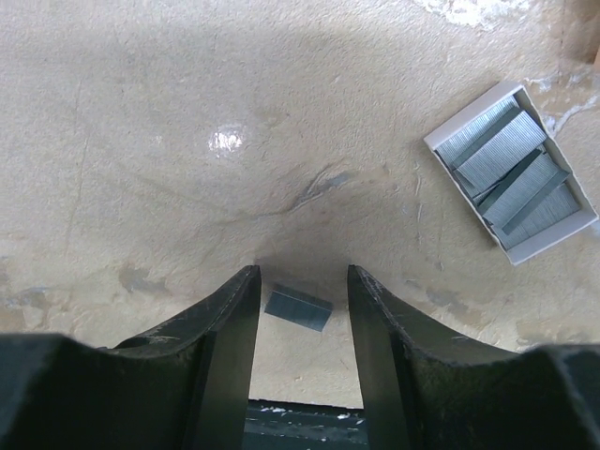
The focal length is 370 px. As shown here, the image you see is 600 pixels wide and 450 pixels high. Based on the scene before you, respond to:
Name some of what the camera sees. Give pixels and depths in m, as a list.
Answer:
- small white box (434, 141): 0.116 m

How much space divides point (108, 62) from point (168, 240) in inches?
2.67

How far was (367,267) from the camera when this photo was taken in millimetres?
149

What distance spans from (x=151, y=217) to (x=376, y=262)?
9.2 centimetres

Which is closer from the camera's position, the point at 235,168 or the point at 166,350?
the point at 166,350

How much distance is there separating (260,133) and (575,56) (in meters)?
0.10

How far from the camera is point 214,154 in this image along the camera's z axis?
13.4 centimetres

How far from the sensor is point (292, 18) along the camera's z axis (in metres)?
0.11

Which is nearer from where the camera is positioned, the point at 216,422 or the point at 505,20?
the point at 216,422

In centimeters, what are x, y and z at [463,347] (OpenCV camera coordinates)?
(2.9, 2.2, 6.9)

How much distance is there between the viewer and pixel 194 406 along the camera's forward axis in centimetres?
6.5

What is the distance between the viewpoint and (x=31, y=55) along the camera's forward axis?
4.85 inches

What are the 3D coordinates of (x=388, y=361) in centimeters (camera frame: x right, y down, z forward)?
(1.8, 2.8, 7.9)

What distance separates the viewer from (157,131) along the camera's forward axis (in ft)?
0.43

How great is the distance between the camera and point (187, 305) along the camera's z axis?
0.17 m

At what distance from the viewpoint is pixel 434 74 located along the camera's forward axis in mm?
116

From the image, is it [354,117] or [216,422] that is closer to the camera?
[216,422]

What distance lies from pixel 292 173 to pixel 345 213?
0.03 metres
